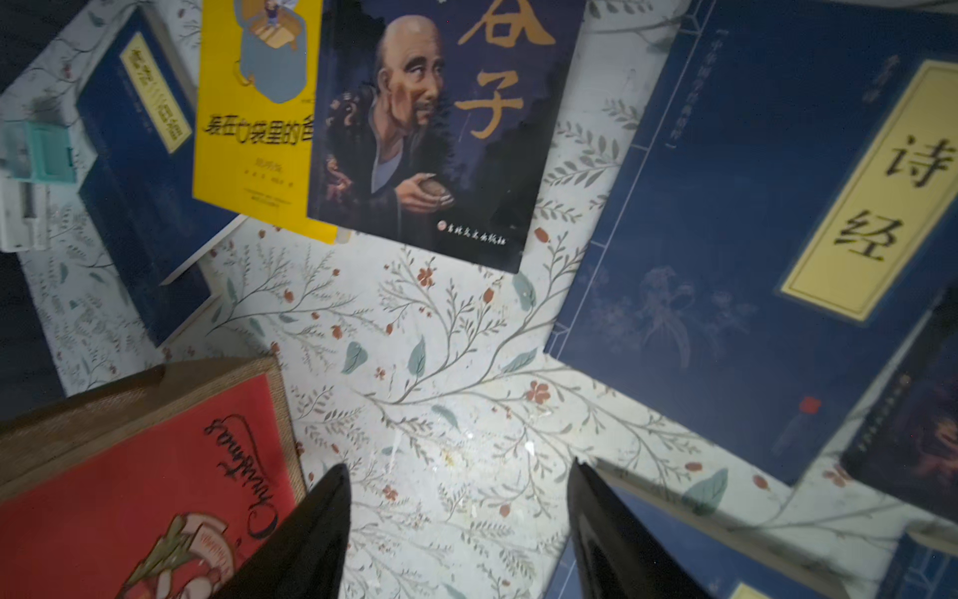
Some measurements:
[request] How far to the left or right of where the gripper is pointing is the dark book seen at (770, 260)?
[reply] right 14.4 cm
[request] Identify whether the end effector should move up or down in the wrist image to point at the dark book seen at (770, 260).
[reply] up
[request] What is the projected distance from the fingertips to the dark book seen at (770, 260) along the approach direction?
[reply] about 8.8 cm
